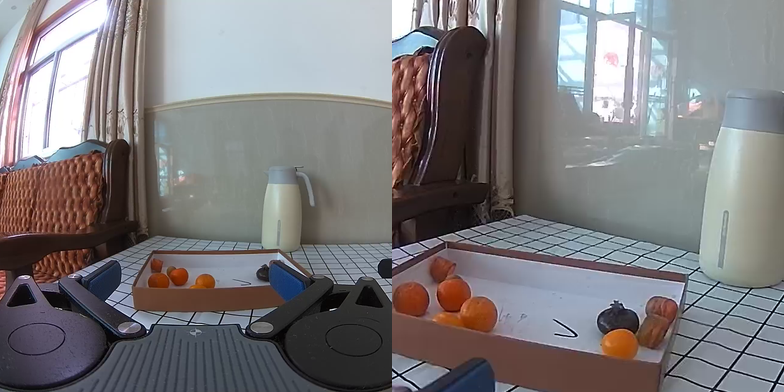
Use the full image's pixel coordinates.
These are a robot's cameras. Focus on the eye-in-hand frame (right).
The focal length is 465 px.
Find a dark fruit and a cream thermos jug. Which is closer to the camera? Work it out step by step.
Dark fruit: pixel (616, 318), depth ≈ 47.0 cm
Cream thermos jug: pixel (747, 197), depth ≈ 61.0 cm
Compare the depths: 47.0 < 61.0
Closer to the camera: dark fruit
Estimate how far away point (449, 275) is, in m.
0.571
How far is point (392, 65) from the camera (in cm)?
90.3
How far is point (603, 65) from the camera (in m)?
0.837
